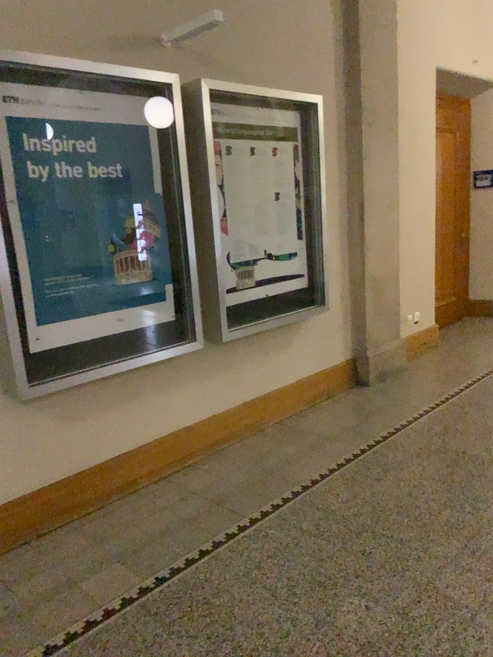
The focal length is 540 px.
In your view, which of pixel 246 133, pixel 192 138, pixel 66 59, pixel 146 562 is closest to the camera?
pixel 146 562

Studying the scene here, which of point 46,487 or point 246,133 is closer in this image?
point 46,487

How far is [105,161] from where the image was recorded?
8.87 ft

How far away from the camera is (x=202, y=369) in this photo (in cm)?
341

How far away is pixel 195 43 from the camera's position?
123 inches

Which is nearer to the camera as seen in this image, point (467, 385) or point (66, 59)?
point (66, 59)

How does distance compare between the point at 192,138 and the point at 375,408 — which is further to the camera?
the point at 375,408

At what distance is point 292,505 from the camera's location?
2736mm

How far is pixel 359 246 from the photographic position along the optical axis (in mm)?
4324

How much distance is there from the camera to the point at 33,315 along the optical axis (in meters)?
2.47

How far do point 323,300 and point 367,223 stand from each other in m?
0.77

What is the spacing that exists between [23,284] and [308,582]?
5.74 feet

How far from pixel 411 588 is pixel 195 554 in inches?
35.8

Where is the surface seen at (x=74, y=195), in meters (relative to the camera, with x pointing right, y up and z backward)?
(-0.82, 0.60, -2.60)

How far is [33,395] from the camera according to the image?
8.27 ft

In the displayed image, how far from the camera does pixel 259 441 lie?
356 centimetres

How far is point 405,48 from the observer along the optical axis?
185 inches

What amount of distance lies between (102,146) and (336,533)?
216cm

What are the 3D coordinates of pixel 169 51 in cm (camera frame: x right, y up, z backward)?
(-42, 148, -297)

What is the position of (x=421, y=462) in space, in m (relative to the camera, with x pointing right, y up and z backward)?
(1.00, -0.80, -3.08)

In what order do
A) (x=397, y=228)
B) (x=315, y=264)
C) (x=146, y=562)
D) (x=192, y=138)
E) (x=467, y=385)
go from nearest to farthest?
(x=146, y=562) → (x=192, y=138) → (x=315, y=264) → (x=467, y=385) → (x=397, y=228)

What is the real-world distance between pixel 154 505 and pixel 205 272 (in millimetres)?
1319

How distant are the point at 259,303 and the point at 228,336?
0.38 m
